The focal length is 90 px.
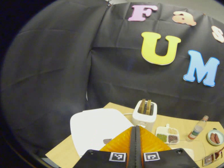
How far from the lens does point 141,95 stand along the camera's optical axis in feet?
2.67

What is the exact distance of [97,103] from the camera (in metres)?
1.09

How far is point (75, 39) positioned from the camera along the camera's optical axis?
0.73 m

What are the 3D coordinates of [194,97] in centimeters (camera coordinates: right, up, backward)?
(73.1, -13.7, -56.1)

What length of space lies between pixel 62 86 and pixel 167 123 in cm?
99.0

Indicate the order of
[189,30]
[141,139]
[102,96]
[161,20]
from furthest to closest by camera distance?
[102,96]
[161,20]
[189,30]
[141,139]

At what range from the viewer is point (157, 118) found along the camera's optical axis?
64.5 centimetres

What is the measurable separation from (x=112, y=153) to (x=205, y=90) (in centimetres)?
92.9

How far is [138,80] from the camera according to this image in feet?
2.61

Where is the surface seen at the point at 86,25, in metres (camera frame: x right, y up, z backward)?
(-0.314, 0.691, -0.746)

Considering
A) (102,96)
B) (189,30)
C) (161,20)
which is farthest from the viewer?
(102,96)

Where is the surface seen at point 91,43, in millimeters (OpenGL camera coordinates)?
(-244, 492, -888)

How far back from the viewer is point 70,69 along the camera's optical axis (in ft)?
2.63

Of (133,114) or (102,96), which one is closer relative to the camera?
(133,114)

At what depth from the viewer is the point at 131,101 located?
0.88m

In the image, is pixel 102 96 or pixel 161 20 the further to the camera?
pixel 102 96

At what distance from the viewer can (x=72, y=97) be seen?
888 millimetres

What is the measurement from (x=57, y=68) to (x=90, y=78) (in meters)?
0.42

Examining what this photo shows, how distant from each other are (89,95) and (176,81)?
3.176 ft

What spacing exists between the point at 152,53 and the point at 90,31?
705mm

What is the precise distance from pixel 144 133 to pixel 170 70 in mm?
734

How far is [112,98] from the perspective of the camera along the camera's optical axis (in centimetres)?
95.8

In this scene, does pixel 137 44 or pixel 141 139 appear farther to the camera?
pixel 137 44
